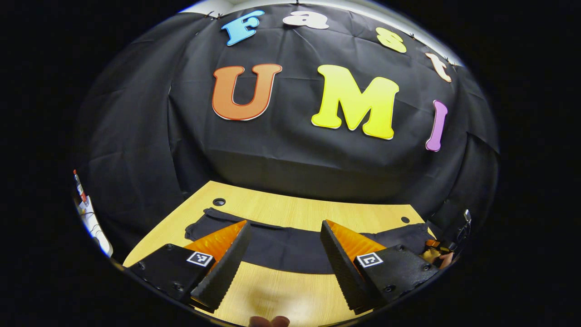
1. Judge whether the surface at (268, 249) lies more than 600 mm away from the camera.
No.
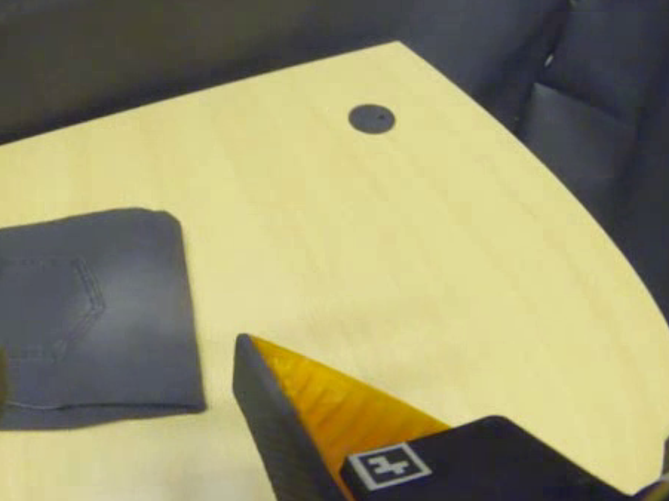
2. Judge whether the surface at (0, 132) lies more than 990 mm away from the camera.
No.
